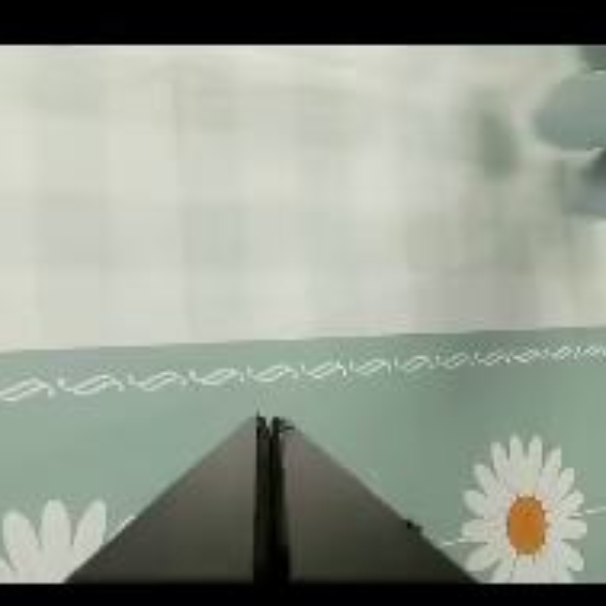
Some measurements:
Find the distance between point (8,274) and the camera. In metres, please. No need to be exact. Leave out the unit.
0.36
How much distance separates the camera from point (133,325) (metres)? No need to be exact. Leave out the unit.
0.39
I'd like the distance from the camera to point (450,226). In metres, please. No need to be exact. Leave out the unit.
0.52
Tell me the distance from the viewpoint to point (181,428). In metres, please. No need to be exact. Leave out the unit.
0.39
Could you estimate how far point (72,145) is from the camera (metres)? No need to be exact. Leave out the unit.
0.39
